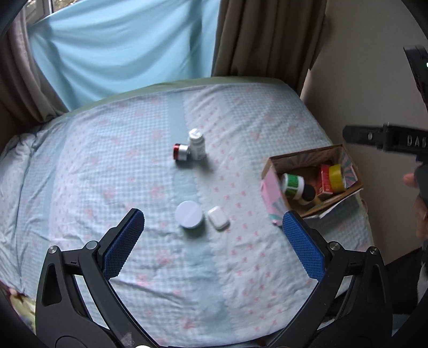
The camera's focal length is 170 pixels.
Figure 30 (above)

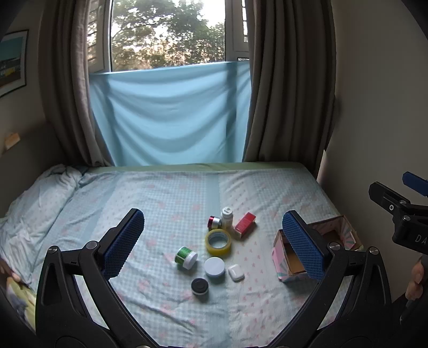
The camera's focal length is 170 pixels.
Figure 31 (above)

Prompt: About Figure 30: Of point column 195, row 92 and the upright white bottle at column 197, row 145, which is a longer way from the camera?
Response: Point column 195, row 92 is the farther one.

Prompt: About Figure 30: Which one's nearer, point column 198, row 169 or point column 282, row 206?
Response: Point column 282, row 206, by the look of it.

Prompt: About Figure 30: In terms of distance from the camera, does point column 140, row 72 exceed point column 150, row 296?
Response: yes

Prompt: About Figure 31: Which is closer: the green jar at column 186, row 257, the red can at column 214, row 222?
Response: Going with the green jar.

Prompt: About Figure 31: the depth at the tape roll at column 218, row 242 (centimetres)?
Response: Looks like 59 cm.

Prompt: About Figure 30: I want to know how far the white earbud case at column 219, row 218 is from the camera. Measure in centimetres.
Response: 42 cm, roughly.

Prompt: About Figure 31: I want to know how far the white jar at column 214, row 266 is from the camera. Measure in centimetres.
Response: The white jar at column 214, row 266 sits about 47 cm away.

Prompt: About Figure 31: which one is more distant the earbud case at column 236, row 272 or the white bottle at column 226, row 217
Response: Looks like the white bottle.

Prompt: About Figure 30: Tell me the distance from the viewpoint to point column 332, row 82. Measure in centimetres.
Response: Approximately 62 cm.

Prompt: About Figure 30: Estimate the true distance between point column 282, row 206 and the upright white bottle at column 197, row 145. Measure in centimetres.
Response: Roughly 28 cm.

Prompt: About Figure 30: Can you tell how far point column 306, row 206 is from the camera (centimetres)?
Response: 44 cm from the camera.

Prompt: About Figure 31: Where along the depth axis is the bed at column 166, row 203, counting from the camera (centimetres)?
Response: I'd say 76 cm.

